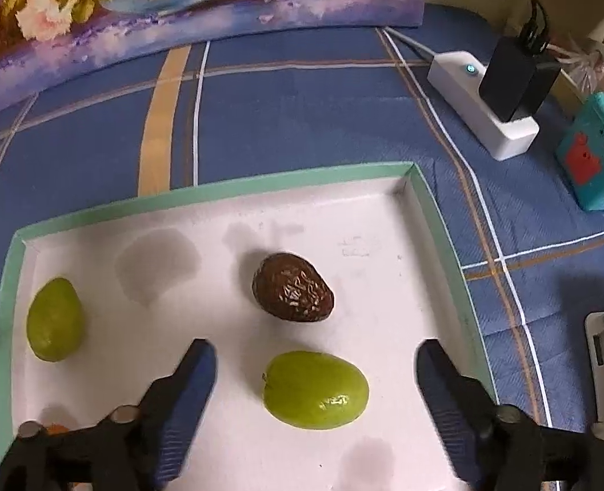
Prompt: How far is the surface at [194, 99] from where the picture was taken?
Response: 283 millimeters

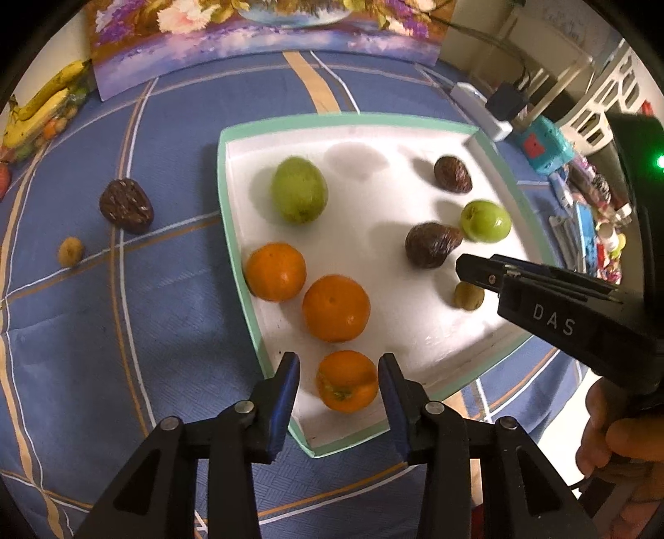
Prompt: How far is the surface at [309, 372] from where the picture was taken?
Response: 154 millimeters

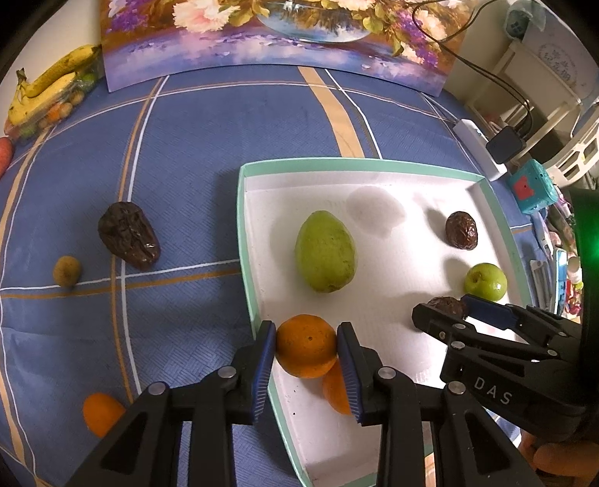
Prompt: How far is the surface at [267, 329] from where the picture was taken?
Response: 105 millimeters

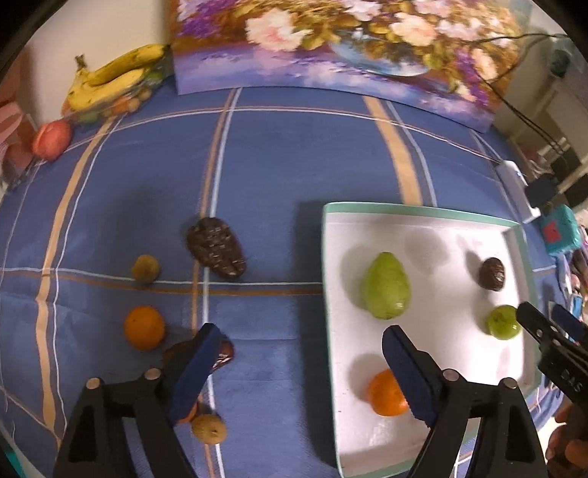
Prompt: How far is the surface at [197, 143] from where the picture was taken?
Response: 242 millimeters

